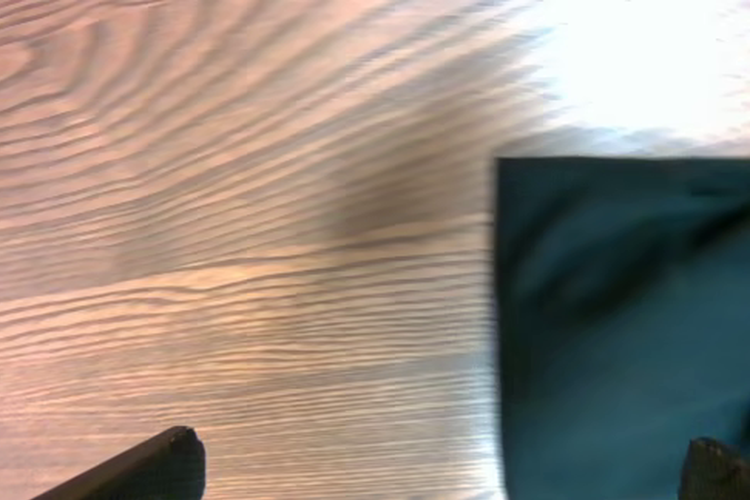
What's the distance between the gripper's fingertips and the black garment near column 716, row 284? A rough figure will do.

I'd put it at 6 in.

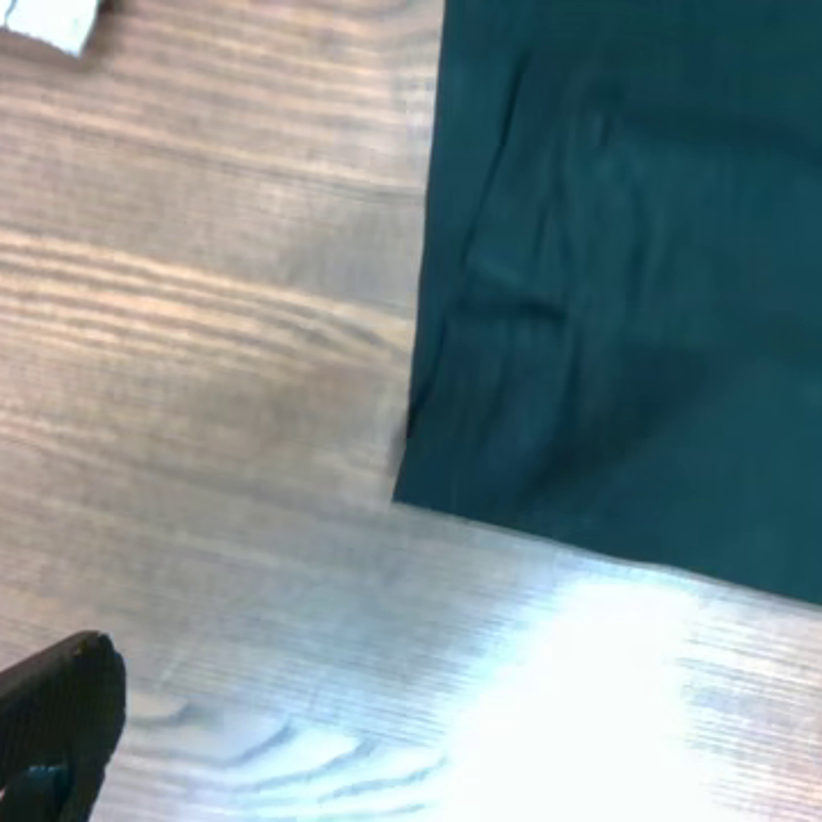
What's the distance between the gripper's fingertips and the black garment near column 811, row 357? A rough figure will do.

I'd put it at 8 in.

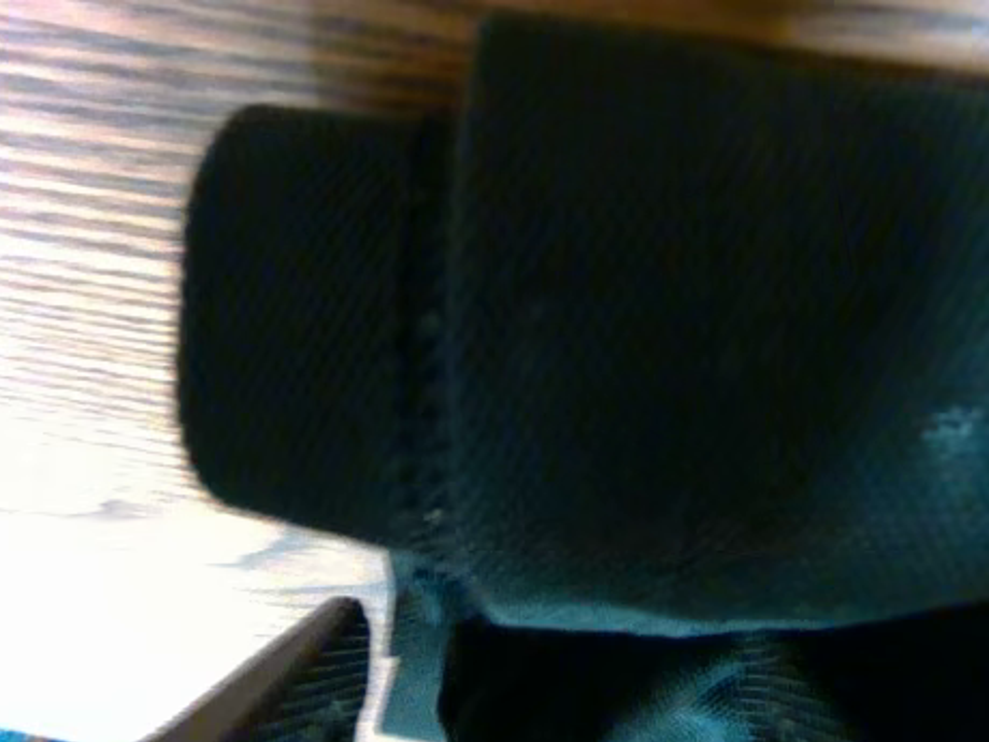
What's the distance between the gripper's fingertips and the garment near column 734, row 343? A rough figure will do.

I'd put it at 2 in.

